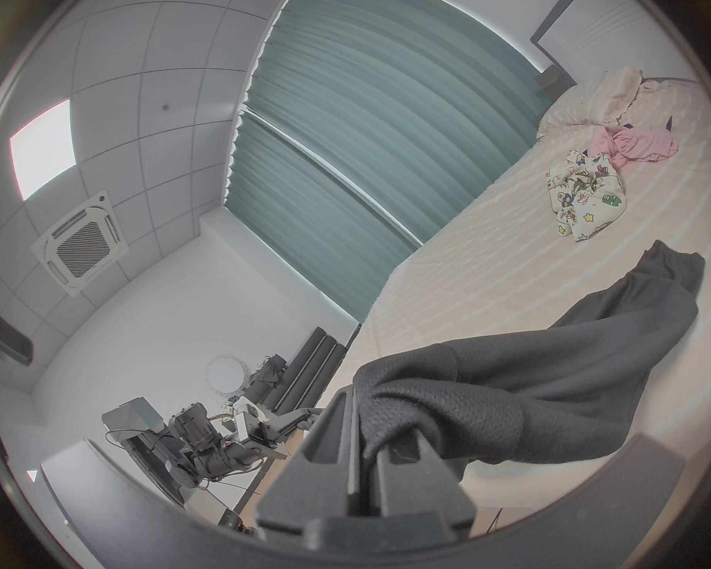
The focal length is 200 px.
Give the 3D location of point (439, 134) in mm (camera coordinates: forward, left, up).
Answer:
(1255, -651, 1164)

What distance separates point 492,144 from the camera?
1128 millimetres

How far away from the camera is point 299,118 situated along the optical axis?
61.69 inches

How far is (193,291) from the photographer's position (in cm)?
227.1

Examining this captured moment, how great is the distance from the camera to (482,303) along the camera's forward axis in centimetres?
49.9

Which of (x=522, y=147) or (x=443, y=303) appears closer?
(x=443, y=303)

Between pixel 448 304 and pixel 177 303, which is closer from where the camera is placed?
pixel 448 304

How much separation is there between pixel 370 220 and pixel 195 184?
2308 mm

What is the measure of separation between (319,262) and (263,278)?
2.640 feet

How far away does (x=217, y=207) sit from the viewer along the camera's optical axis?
2680 millimetres

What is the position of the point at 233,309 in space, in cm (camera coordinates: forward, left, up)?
(244.5, 164.1, -33.9)

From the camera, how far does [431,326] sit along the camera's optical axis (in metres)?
0.649

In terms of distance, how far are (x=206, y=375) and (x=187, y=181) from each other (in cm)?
235.7

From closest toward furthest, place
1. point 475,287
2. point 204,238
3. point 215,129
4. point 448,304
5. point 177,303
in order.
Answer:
point 475,287 < point 448,304 < point 215,129 < point 177,303 < point 204,238

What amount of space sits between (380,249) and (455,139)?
1262mm

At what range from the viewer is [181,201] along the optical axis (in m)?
1.960

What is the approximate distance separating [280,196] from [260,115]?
38.83 inches

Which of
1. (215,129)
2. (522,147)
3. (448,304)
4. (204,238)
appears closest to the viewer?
(448,304)

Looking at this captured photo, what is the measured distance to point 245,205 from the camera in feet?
8.441

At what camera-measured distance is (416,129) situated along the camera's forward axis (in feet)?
4.271

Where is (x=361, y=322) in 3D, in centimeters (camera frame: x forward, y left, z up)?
(301.1, -8.8, -58.0)

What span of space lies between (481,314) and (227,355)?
104.77 inches
